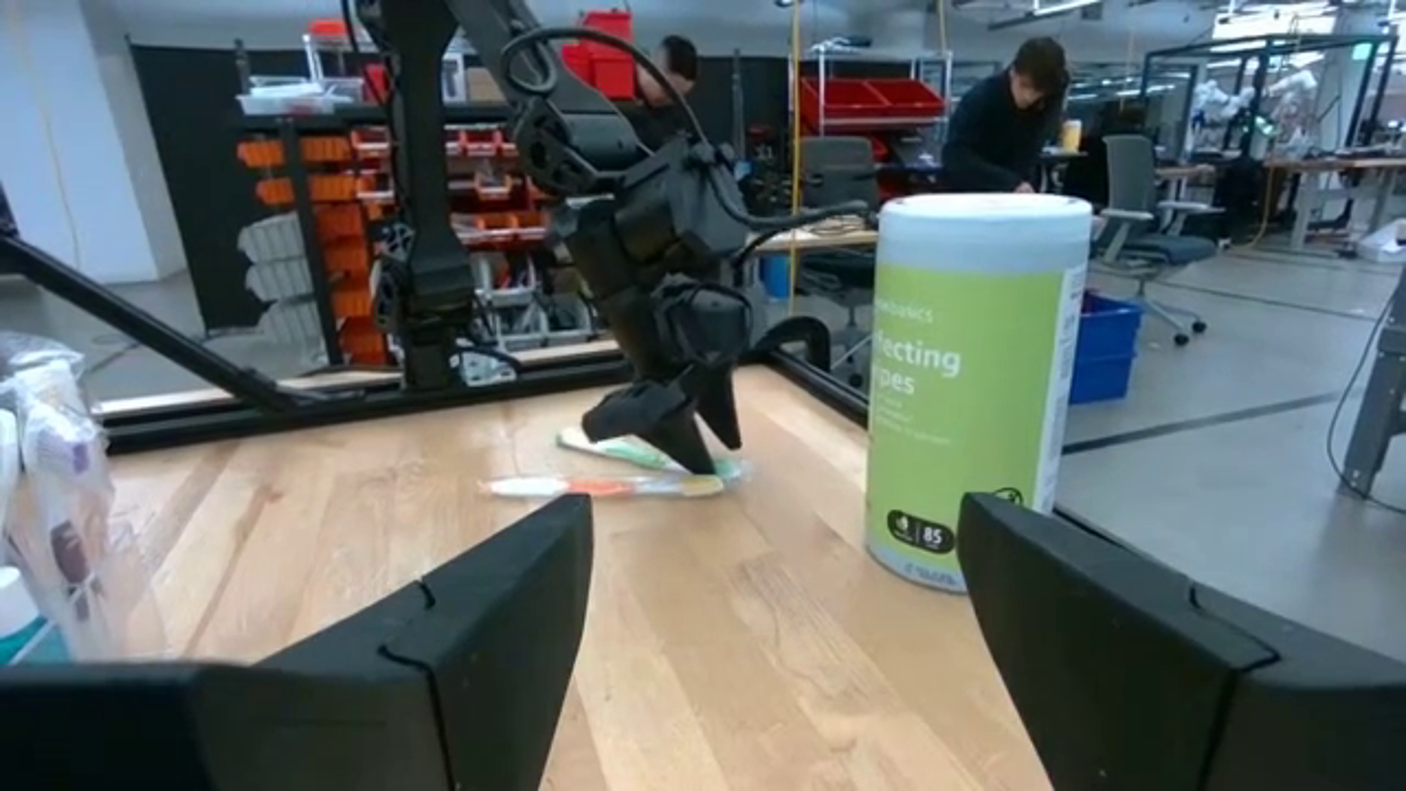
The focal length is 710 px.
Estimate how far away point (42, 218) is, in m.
3.613
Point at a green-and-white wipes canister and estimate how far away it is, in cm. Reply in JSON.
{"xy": [978, 383], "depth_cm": 35.9}
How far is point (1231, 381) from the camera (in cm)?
310.4
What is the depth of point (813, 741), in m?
0.311
